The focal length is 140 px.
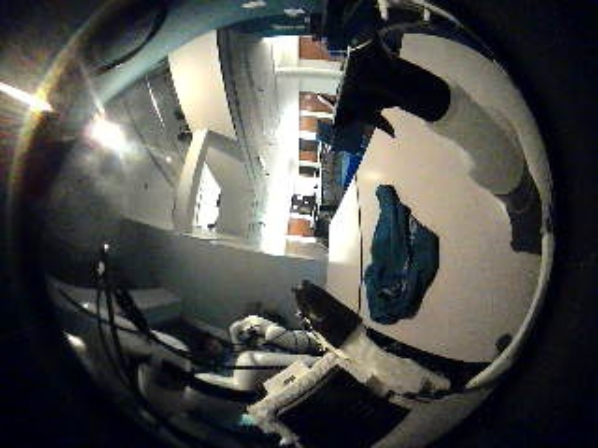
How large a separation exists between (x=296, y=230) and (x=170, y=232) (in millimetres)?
4293

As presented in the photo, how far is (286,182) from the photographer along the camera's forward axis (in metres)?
5.859

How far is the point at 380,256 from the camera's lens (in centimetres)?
39.5

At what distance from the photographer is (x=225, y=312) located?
90.26 inches

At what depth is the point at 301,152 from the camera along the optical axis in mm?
5982

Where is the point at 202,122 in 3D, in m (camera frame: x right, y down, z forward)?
(-2.203, -2.323, 2.476)

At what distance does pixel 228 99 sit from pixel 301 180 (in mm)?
4197

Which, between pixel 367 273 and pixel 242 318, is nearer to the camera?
pixel 367 273

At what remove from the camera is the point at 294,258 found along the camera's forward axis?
7.882 feet

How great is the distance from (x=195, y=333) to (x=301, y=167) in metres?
6.598

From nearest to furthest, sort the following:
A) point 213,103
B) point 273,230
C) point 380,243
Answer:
point 380,243 < point 213,103 < point 273,230

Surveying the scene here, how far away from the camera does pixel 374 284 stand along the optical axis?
413 mm

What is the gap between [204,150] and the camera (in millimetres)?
2804

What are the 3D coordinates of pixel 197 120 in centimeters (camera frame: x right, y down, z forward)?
(-233.6, -236.8, 240.1)

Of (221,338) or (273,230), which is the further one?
(273,230)

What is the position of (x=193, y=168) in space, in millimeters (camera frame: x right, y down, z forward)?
(-2329, -1177, 2632)

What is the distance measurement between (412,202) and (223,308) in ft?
10.476

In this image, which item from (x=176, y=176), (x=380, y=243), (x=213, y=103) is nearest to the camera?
(x=380, y=243)

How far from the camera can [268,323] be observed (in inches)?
23.91

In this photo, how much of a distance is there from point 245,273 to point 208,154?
3424mm

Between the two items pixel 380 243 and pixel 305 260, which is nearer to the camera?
pixel 380 243

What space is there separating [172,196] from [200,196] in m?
1.042

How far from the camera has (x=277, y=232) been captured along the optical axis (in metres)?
5.631
